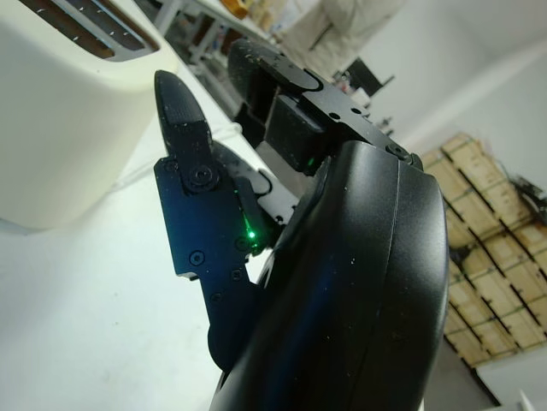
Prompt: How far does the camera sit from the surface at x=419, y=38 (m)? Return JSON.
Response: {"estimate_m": 2.93}

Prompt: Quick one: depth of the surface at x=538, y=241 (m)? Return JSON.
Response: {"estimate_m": 2.19}

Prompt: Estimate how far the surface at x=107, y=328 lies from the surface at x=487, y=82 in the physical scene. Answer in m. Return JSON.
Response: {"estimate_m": 3.67}

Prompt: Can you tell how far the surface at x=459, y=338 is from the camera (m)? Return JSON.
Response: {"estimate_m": 2.73}

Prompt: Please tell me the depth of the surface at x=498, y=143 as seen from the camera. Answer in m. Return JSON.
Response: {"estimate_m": 2.57}

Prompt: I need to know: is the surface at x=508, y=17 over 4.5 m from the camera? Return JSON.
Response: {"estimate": false}

